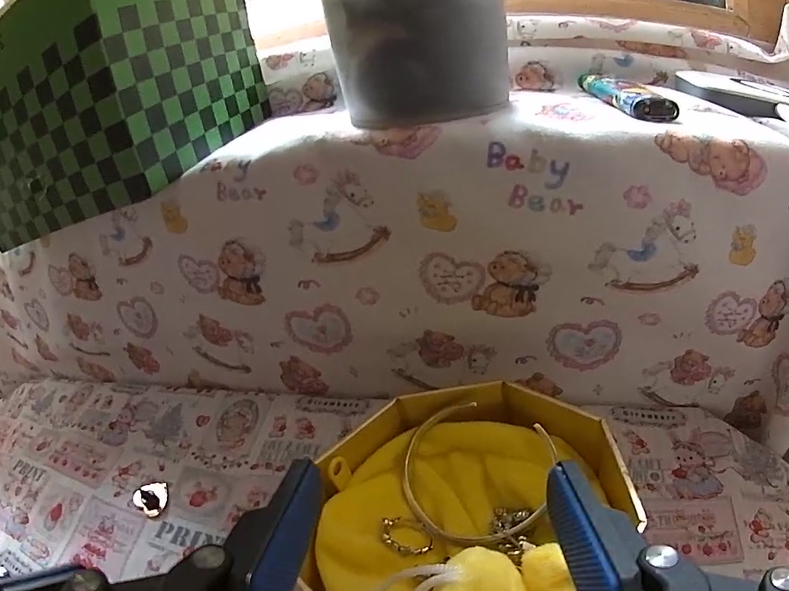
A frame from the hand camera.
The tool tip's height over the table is 0.066 meters.
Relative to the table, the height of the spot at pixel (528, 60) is 0.164 meters.
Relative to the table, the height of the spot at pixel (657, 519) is 0.000 meters.
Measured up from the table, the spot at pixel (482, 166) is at 0.129 meters.
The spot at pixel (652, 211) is 0.114 meters above the table.
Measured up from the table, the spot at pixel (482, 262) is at 0.086 meters.
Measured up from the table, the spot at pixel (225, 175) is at 0.136 meters.
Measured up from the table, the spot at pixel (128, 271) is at 0.093 meters.
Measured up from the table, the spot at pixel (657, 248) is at 0.098 meters.
